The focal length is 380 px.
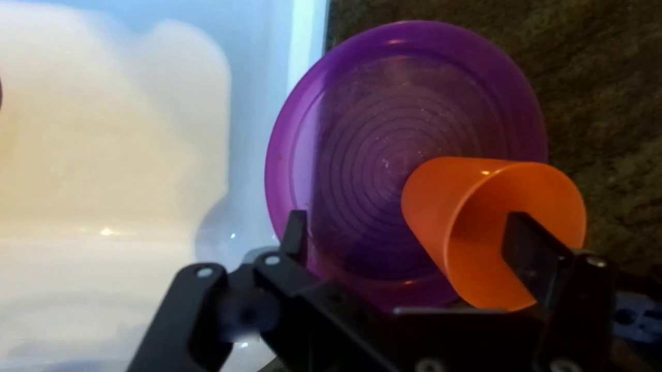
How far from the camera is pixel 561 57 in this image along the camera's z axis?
0.27 meters

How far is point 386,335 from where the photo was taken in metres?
0.08

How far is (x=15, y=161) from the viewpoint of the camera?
1.358 ft

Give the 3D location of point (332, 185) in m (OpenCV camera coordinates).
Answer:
(-0.001, -0.001, 0.254)

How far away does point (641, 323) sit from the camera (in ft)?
0.37

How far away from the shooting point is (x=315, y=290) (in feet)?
0.31

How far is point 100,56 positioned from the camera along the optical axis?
1.330ft

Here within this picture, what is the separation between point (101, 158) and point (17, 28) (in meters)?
0.15

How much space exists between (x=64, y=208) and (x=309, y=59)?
1.170 ft

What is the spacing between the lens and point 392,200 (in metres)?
0.26

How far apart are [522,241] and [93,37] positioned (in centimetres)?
45.0

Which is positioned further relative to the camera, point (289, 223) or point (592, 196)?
point (592, 196)

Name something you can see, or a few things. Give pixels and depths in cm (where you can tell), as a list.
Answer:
- orange cup [455, 206]
- purple plate [351, 129]: 24.8 cm

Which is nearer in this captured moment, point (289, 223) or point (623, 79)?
point (289, 223)

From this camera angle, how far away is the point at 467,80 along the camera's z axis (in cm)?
25.2

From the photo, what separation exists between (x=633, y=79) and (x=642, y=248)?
14.0 cm

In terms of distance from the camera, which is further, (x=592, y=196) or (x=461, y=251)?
(x=592, y=196)

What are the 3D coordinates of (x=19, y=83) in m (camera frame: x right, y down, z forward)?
(-0.331, -0.109, 0.400)
